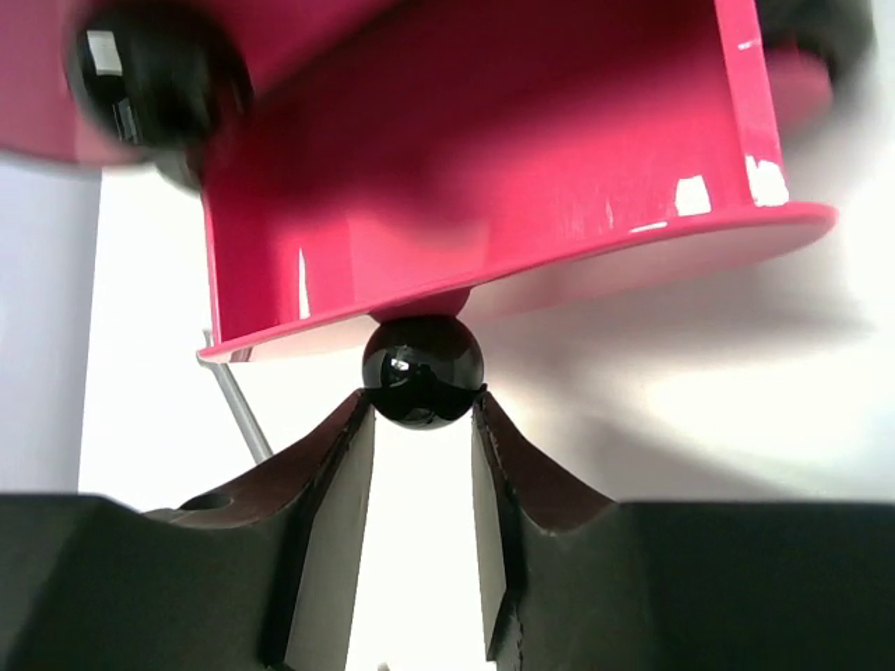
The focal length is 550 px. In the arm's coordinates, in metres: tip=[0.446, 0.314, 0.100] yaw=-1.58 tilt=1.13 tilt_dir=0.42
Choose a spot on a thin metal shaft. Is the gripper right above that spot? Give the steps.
Thin metal shaft: pixel (241, 407)
Spot straight below the gripper: (571, 400)
Gap right in the picture ≈ -0.244 m
Gap up in the picture ≈ -0.009 m
Picture right, in the arm's axes = (cos(yaw), sin(yaw)) = (cos(-1.58), sin(-1.58)) = (-0.009, -1.000)
Picture up, in the arm's axes = (-sin(yaw), cos(yaw)) = (1.000, -0.009)
Move = gap right × picture right + gap up × picture up = -0.244 × (-0.009, -1.000) + (-0.009) × (1.000, -0.009) = (-0.007, 0.244) m
Target = tip + move = (0.446, 0.314) + (-0.007, 0.244) = (0.439, 0.558) m
Distance to move = √((-0.007)² + 0.244²) = 0.244 m
Lined up (within 0.02 m)? 0.244 ≥ 0.02, so no
